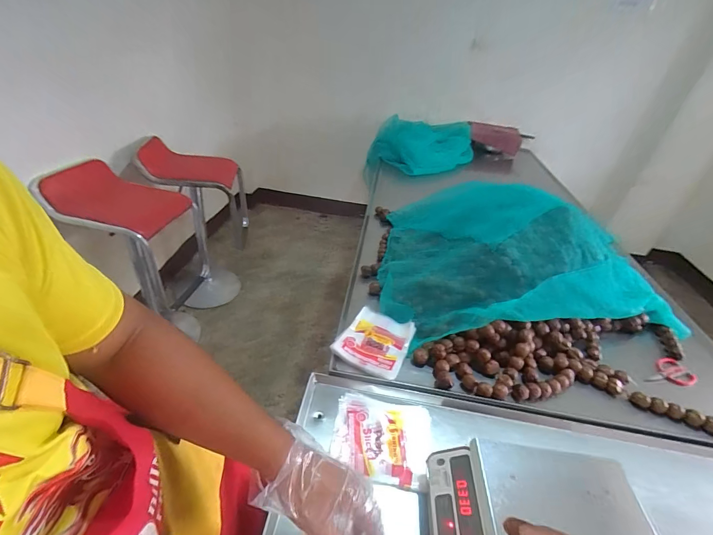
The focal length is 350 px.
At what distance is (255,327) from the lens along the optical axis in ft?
6.23

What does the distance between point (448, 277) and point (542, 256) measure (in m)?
0.26

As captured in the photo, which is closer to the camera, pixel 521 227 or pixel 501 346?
pixel 501 346

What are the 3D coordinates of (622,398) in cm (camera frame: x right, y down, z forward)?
(63.7, 31.3, 83.3)

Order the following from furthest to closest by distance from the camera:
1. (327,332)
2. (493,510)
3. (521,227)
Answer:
(327,332) → (521,227) → (493,510)

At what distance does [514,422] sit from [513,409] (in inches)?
1.08

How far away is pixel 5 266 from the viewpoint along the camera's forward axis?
227mm

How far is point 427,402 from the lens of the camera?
2.478 ft

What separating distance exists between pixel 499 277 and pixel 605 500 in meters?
0.53

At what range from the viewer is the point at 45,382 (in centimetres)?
24.2

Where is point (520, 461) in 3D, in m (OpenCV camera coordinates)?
(0.264, 0.313, 0.561)

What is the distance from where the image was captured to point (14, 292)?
22.7 cm

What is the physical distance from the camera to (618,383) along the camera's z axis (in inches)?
32.75

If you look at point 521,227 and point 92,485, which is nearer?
point 92,485

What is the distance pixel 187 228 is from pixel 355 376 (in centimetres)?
144.7

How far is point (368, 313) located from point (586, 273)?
2.014 feet

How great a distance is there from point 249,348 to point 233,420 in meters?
1.45

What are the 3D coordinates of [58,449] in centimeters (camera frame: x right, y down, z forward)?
(-20.8, 12.7, 24.3)

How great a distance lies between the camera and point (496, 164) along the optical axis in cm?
230.3

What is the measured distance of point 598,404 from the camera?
831mm

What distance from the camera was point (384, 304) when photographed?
0.99 meters

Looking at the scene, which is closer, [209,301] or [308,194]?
[209,301]

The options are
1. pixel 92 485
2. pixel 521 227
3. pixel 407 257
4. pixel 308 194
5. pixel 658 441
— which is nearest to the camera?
pixel 92 485
